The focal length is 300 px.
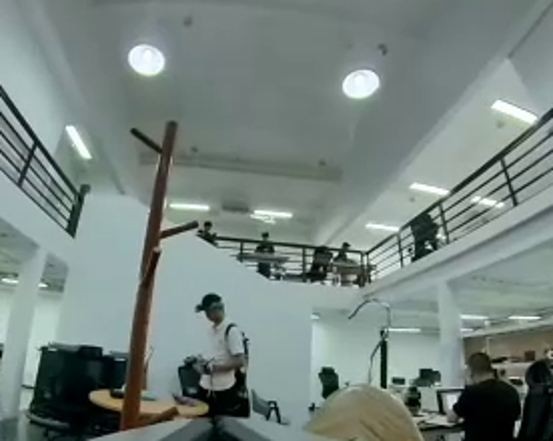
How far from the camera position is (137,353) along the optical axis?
1.622 ft

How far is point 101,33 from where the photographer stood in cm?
439.3

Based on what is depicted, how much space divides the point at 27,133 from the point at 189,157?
417.1 cm

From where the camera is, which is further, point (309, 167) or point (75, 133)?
point (309, 167)

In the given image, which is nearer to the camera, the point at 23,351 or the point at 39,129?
the point at 23,351

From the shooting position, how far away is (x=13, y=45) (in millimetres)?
2876

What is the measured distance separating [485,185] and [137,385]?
17.919 ft

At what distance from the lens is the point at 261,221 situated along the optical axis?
8910mm

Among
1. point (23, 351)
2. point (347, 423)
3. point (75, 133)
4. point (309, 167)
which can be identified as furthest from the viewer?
point (309, 167)

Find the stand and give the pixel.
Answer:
(153, 265)

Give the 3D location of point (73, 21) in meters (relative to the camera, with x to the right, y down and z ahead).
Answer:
(-3.036, -3.382, 3.859)

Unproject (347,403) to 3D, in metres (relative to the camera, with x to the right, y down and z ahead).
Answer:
(0.060, 0.137, 0.208)

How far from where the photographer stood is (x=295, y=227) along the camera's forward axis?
29.330 feet

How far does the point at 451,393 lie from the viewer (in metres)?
2.39

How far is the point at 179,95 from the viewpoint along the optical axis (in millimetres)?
5707

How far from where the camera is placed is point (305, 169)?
25.180 feet

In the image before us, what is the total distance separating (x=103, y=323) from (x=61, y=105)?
12.916 feet

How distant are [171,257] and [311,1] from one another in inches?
184.71
